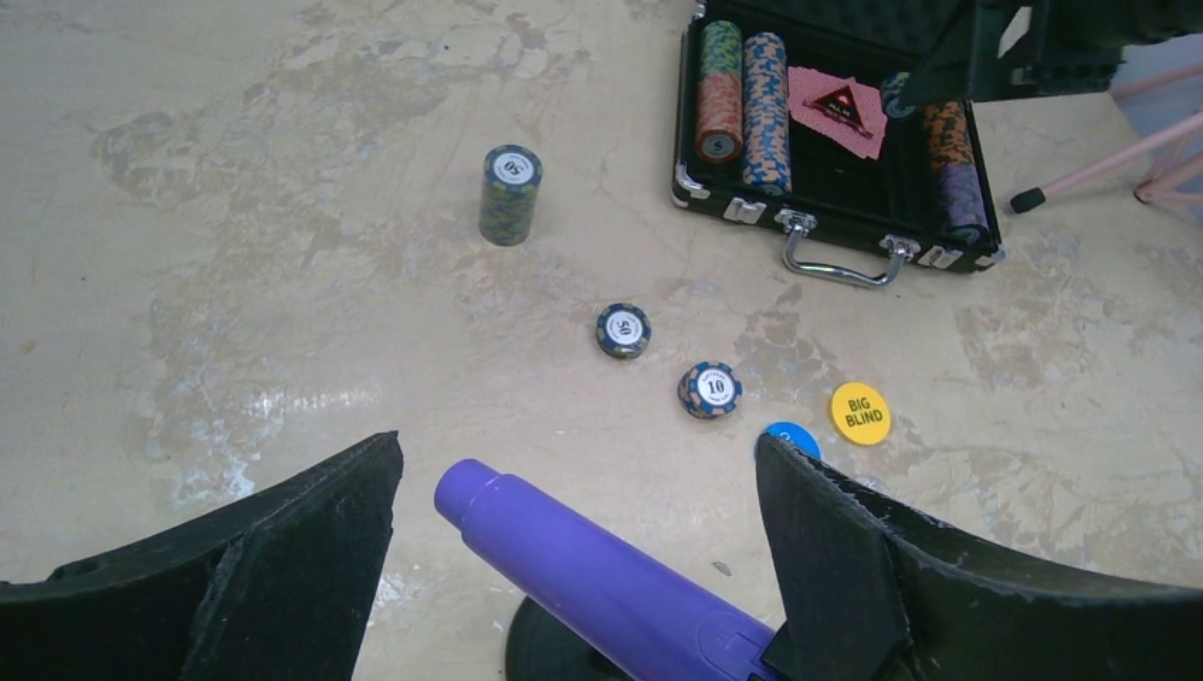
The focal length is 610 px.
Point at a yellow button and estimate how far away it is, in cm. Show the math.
Location: (858, 403)
Edge pixels: (861, 383), (861, 444)
Span in pixels = 444 - 383 = 61 px
Real span ≈ 4.8 cm
Distance from the camera = focal length * real span / span in pixels = 610 * 4.8 / 61 = 48.0 cm
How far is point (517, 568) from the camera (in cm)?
20.2
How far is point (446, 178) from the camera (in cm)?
47.2
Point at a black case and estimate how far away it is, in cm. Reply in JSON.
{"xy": [858, 206], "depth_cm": 54.7}
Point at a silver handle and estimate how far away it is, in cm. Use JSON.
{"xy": [900, 247], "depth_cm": 50.4}
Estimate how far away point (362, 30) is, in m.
0.513
